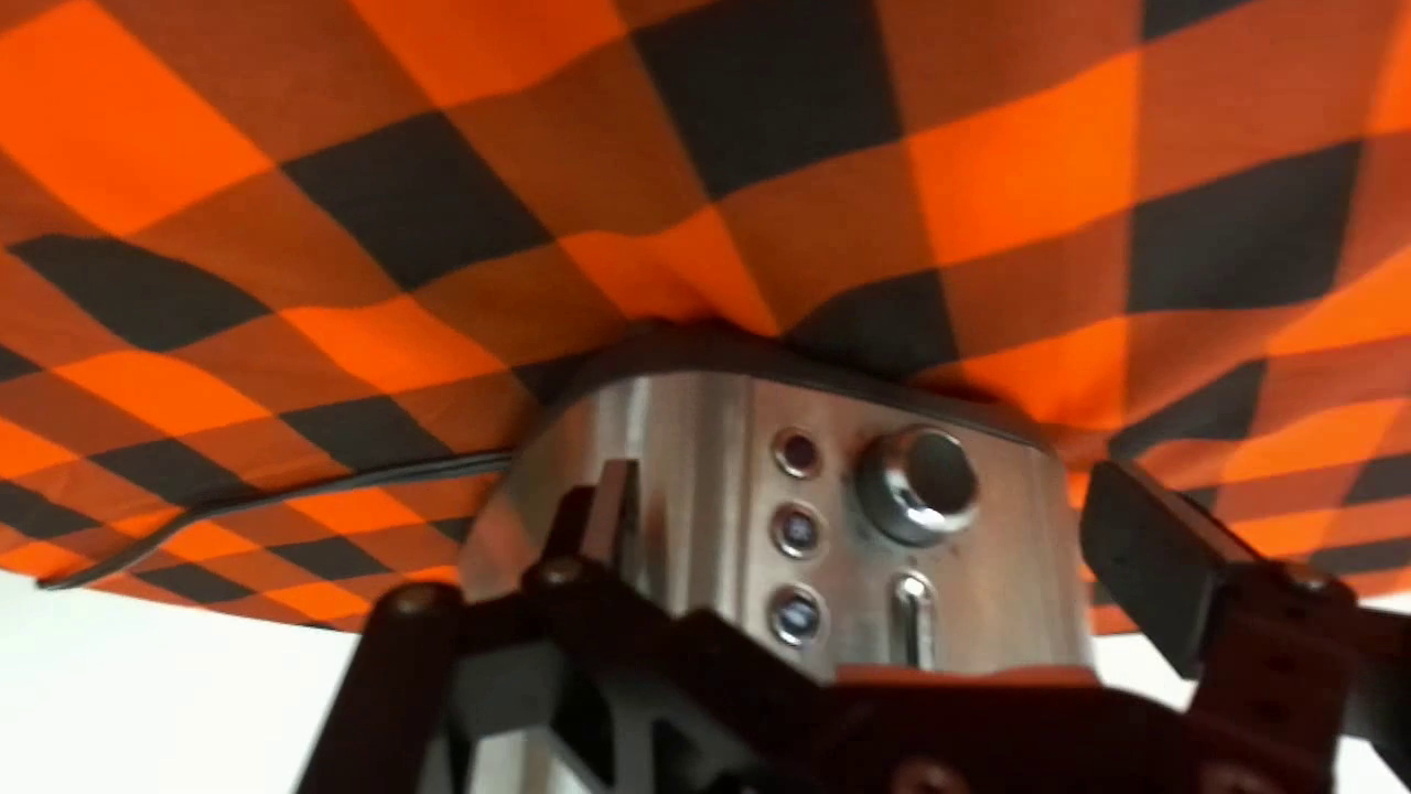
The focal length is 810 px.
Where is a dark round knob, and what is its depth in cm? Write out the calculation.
Pixel: (918, 486)
Edge pixels: (891, 433), (942, 539)
Span in the image = √((942 - 891)² + (539 - 433)²) = 118 px
Actual span ≈ 2.4 cm
Depth = focal length · actual span / span in the image = 810 · 2.4 / 118 = 16.5 cm
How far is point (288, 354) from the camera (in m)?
0.21
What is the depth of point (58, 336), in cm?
20.4
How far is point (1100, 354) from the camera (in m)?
0.19
